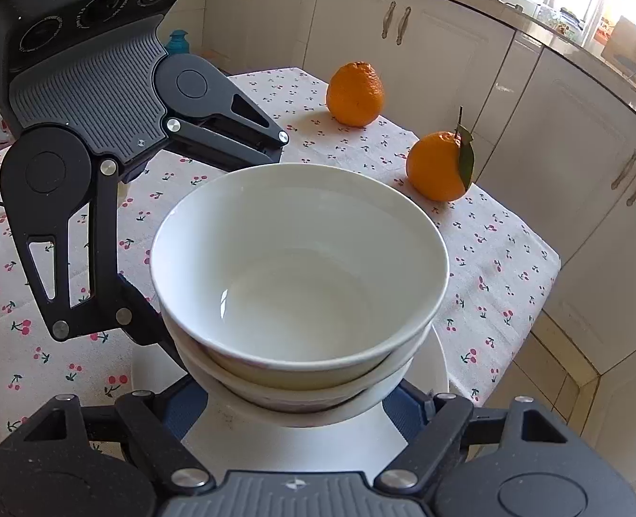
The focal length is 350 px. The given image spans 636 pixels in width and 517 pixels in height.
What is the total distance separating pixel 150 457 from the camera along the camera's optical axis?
57 millimetres

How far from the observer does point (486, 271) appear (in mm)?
342

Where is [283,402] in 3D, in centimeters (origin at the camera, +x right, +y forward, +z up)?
(-0.9, 9.1, -3.9)

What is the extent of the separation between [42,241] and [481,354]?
0.309 meters

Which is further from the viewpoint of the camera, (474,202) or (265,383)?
(474,202)

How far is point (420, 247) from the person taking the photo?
0.427ft

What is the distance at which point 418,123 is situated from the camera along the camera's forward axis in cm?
108.5

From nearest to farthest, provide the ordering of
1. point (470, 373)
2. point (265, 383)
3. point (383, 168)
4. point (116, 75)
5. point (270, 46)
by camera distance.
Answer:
1. point (265, 383)
2. point (116, 75)
3. point (470, 373)
4. point (383, 168)
5. point (270, 46)

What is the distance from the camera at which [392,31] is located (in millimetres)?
977

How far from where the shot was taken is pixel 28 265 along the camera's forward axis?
100 millimetres

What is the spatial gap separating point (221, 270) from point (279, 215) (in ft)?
0.115

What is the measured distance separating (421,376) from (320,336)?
0.439ft

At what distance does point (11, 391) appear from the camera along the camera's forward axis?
0.522 feet

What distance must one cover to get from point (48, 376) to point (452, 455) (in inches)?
9.47

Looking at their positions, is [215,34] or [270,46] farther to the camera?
[215,34]

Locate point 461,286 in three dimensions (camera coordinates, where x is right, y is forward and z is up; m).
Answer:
(0.137, 0.317, -0.024)

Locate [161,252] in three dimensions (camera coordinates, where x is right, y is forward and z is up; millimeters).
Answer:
(-53, 113, 3)

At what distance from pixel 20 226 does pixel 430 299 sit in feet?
0.497

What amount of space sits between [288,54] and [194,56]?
4.652 feet

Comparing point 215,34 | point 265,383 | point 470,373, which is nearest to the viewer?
point 265,383

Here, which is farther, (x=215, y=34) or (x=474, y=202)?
(x=215, y=34)

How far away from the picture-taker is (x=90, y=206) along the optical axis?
12.4 centimetres

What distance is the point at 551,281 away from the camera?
368 millimetres
